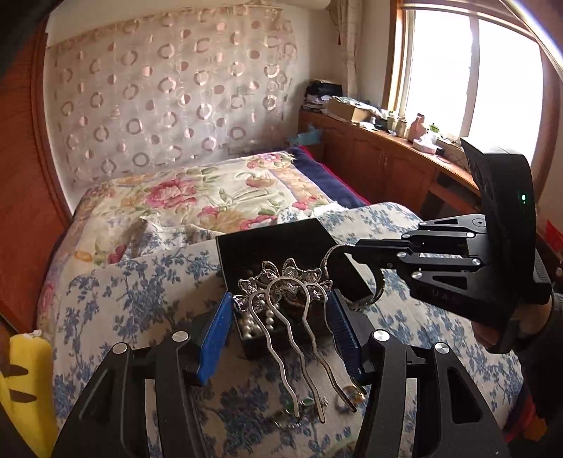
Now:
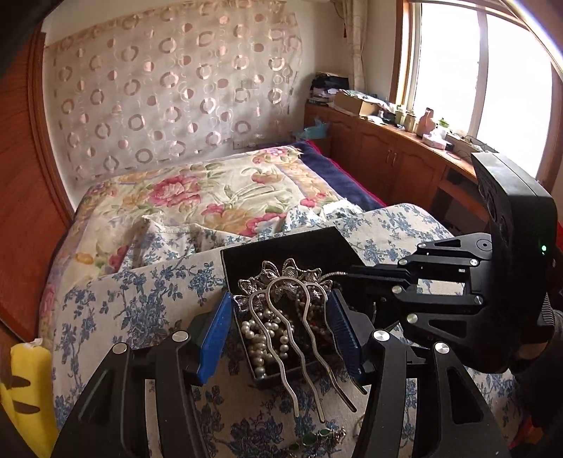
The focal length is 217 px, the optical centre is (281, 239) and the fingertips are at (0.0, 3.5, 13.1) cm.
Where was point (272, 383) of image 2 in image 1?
[260, 355]
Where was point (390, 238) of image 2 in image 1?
[371, 232]
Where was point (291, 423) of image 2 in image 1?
[276, 392]
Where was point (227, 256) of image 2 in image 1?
[222, 246]
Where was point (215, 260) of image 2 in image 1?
[210, 249]
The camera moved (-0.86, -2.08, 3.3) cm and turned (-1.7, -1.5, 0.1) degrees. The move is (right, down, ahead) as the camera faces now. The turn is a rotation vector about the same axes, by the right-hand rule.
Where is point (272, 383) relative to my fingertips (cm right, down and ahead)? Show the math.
Match in image 1: (260, 355)
Lens distortion: too large to triangulate
Depth by eye ≈ 14.6 cm
Right of the camera ≈ -0.7 cm
Down from the camera ≈ 11.5 cm
From the fingertips = (right, down, depth) - fingertips = (-0.7, 11.5, 14.6) - (0.0, 3.5, 13.1) = (-0.7, 8.0, 1.5) cm
Between the fingers? no
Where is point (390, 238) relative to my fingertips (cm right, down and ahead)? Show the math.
Match in image 1: (371, 232)
Lens distortion: small
Without the rotation = (371, 232) rotated by (1.7, 1.5, -0.1) degrees = (378, 225)
Shift in y = 225 - 238 = -13 px
Pixels from centre = 225 - 239 = -14 px
Depth = (focal length · move down - pixels from centre · move ahead) / shift = (217 · (-2.08) - (-14) · 3.3) / (-13) = (-451.36 - (-46.2)) / (-13) = -405.16 / (-13) = 31.2 cm
Right of the camera ≈ 17.2 cm
Down from the camera ≈ -0.3 cm
From the fingertips = (right, down, depth) - fingertips = (17.2, -0.3, 31.2) - (0.0, 3.5, 13.1) = (17.2, -3.8, 18.1) cm
Between the fingers? no
